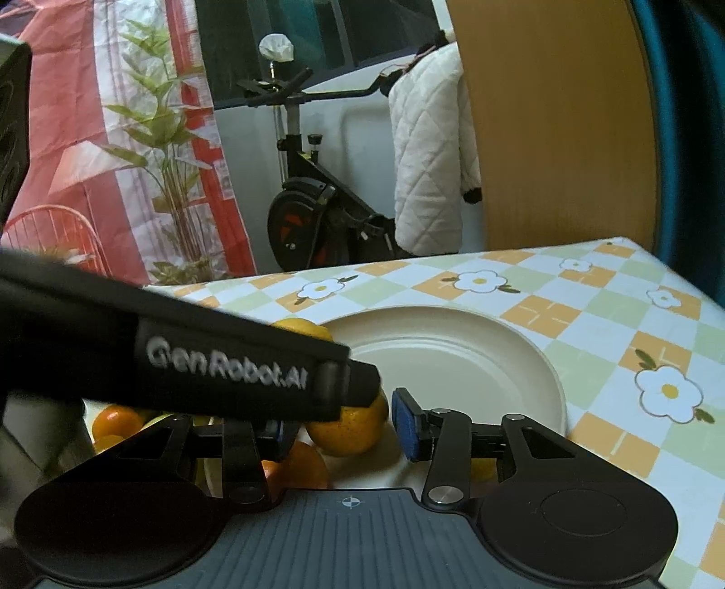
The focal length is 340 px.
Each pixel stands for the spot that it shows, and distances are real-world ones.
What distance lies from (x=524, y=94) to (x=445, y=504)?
54.6 centimetres

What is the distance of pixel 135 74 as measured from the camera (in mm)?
682

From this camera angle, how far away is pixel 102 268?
79.2cm

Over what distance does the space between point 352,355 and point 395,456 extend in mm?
96

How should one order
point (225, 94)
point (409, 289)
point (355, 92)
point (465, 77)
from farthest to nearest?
1. point (225, 94)
2. point (355, 92)
3. point (465, 77)
4. point (409, 289)

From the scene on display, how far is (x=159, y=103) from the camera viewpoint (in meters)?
0.780

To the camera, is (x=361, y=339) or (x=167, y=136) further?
(x=167, y=136)

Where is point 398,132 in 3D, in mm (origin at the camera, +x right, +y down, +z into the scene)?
(115, -434, 706)

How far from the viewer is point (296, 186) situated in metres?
1.191

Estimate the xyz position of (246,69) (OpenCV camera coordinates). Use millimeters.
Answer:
(-538, -1308, 1370)

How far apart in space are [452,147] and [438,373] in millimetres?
589

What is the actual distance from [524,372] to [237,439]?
0.157 m

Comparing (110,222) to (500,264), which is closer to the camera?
(500,264)

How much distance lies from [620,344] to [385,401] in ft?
0.606

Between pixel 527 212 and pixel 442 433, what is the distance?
51.4 centimetres

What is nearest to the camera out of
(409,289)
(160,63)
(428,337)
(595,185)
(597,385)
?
(597,385)

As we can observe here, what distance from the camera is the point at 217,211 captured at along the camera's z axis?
1.038 meters

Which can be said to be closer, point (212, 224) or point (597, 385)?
point (597, 385)

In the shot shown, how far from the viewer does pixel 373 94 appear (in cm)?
109.6

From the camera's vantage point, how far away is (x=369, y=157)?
1.267 m

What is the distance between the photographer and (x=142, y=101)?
73.5cm

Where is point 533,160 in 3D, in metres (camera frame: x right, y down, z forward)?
(0.284, -0.243, 0.426)

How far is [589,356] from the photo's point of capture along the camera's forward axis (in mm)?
191
